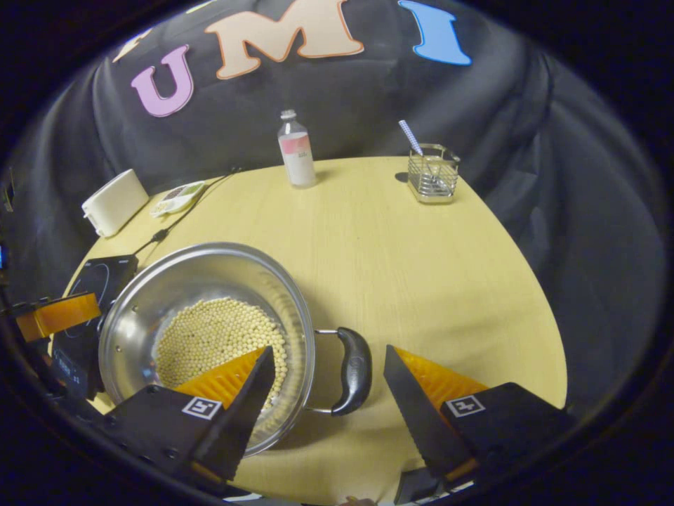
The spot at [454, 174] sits 349 millimeters from the camera.
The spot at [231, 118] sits 469 millimeters from the camera.
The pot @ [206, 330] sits 231 millimeters from the camera.
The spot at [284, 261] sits 317 millimeters from the camera.
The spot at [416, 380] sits 93 millimeters from the camera.
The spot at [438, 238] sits 329 millimeters from the camera.
